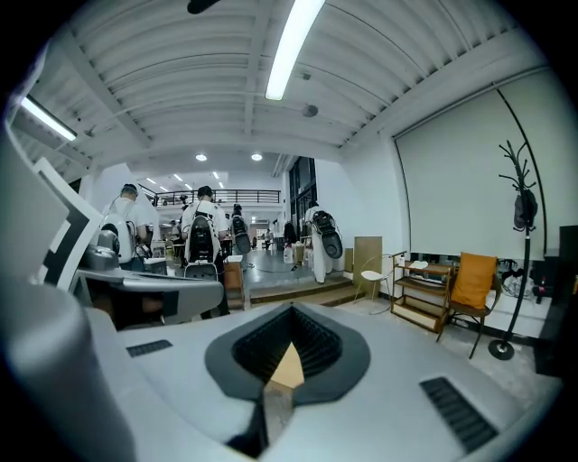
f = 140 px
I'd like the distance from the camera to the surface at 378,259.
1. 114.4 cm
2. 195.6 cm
2.
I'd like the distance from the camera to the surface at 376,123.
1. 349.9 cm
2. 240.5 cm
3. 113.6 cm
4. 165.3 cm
4.
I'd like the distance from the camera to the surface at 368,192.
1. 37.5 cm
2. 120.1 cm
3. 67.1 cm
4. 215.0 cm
4.
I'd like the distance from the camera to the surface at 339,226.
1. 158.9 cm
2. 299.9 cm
2.
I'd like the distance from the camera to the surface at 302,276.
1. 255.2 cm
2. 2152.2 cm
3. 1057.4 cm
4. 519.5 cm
1.
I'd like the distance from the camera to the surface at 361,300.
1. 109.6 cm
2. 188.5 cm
2.
